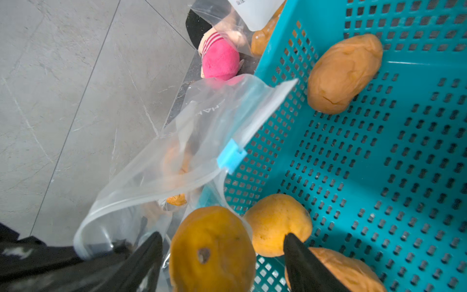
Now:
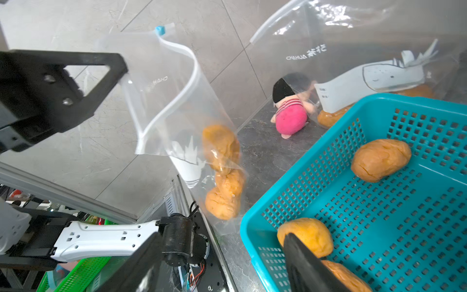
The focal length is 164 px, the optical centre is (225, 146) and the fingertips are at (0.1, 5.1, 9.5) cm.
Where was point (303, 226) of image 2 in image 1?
[267, 215]
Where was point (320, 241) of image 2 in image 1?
[293, 229]
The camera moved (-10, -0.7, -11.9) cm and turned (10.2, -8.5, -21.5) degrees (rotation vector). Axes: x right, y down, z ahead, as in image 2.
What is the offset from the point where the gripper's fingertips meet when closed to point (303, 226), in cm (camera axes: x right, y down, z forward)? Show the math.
In image 1: (267, 215)
Lens distortion: small
Without the rotation = (267, 215) rotated by (-10.2, 8.5, 21.5) degrees = (261, 274)
Parallax in y = 274 - 226 = 48 px
Pixels from centre = 274 - 146 = 128 px
Depth = (focal length × move down - pixels from centre × move ahead) / parallax = (164 × (-0.7) - 128 × (-11.9)) / 48 = (-114.8 - (-1523.2)) / 48 = 1408.4 / 48 = 29.3 cm
Right of the camera ≈ 14.1 cm
Down from the camera ≈ 13.4 cm
From the fingertips = (right, down, depth) - fingertips = (14.1, 13.4, 29.3) - (0.1, 5.1, 9.5) = (14.0, 8.3, 19.8) cm
Between the fingers? no
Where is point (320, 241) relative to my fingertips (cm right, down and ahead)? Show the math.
In image 1: (293, 229)
Lens distortion: small
Without the rotation = (293, 229) rotated by (-10.2, 8.5, 21.5) degrees = (285, 306)
Parallax in y = 306 - 241 = 65 px
Pixels from centre = 306 - 146 = 160 px
Depth = (focal length × move down - pixels from centre × move ahead) / parallax = (164 × (-0.7) - 160 × (-11.9)) / 65 = (-114.8 - (-1904)) / 65 = 1789.2 / 65 = 27.5 cm
Right of the camera ≈ 16.1 cm
Down from the camera ≈ 15.1 cm
From the fingertips = (right, down, depth) - fingertips = (16.1, 15.1, 27.5) - (0.1, 5.1, 9.5) = (16.0, 10.0, 18.0) cm
Between the fingers? no
